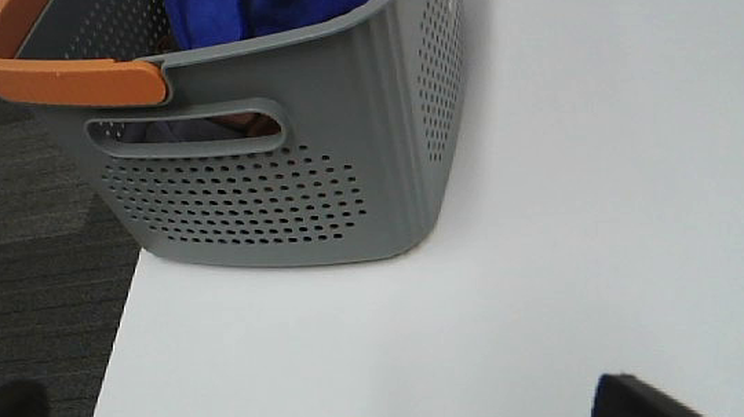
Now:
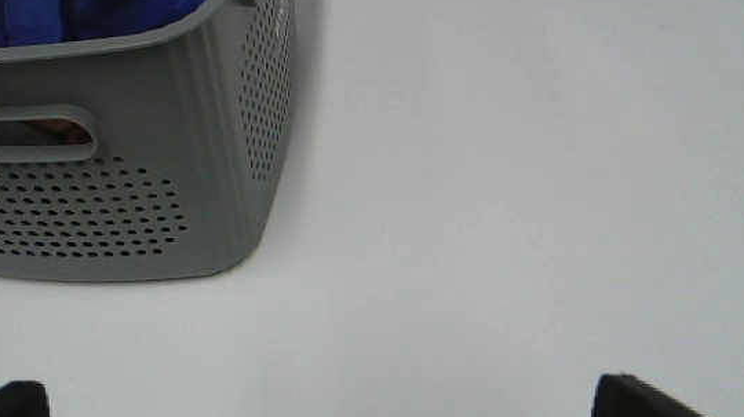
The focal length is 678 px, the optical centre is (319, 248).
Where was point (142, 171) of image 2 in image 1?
[325, 157]
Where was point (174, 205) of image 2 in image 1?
[355, 190]
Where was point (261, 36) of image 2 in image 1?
[436, 13]
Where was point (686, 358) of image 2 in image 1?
out of view
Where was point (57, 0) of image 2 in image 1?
[235, 0]
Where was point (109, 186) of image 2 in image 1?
[295, 174]
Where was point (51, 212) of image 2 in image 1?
[242, 202]
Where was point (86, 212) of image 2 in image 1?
[273, 200]
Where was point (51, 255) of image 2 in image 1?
[241, 242]
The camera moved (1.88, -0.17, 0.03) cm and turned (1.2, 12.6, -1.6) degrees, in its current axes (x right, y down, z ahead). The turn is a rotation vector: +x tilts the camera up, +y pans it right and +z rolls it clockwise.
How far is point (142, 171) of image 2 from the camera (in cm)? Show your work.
In image 1: (325, 157)
Lens distortion: small
Without the rotation = (325, 157) rotated by (-1.2, -12.6, 1.6) degrees = (176, 168)
Disparity in x = 176 - 142 = 34 px
Pixels from centre = 176 - 319 = -143 px
Depth = (focal length × move right - pixels from centre × move ahead) / disparity = (678 × 1.88 - (-143) × 0.03) / 34 = (1274.64 - (-4.29)) / 34 = 1278.93 / 34 = 37.6 cm
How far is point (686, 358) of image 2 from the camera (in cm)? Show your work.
In image 1: out of view, so can't triangulate
Estimated depth ≈ 40.2 cm
